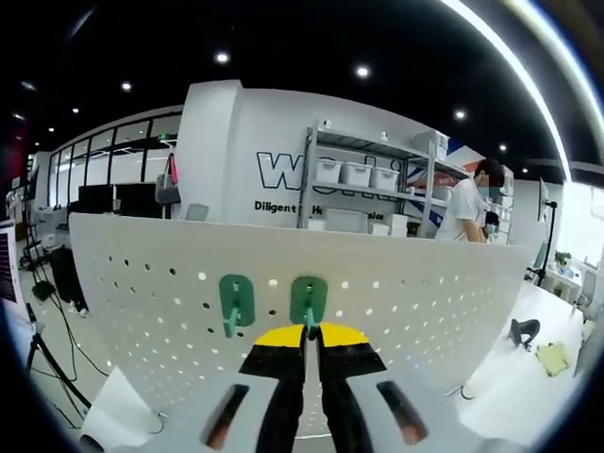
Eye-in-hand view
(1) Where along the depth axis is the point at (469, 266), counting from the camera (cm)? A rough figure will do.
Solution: 16 cm, roughly.
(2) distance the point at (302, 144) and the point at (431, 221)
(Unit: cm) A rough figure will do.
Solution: ~231 cm
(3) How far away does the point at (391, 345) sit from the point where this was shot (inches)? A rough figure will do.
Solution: 6 in, roughly.
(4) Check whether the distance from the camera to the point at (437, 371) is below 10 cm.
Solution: No
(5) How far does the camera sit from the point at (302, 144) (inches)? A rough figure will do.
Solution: Looks like 94 in.
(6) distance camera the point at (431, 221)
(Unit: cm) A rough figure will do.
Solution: Approximately 277 cm.
